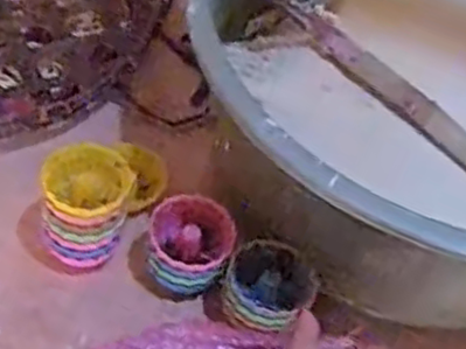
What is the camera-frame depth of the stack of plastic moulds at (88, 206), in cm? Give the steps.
Edge pixels: (88, 142), (88, 271)
Physical span across the line of sight ≈ 9.6 cm
Span in pixels = 271 - 142 = 129 px
Focal length ≈ 770 px
Depth = focal length · physical span / span in pixels = 770 · 9.6 / 129 = 57.3 cm
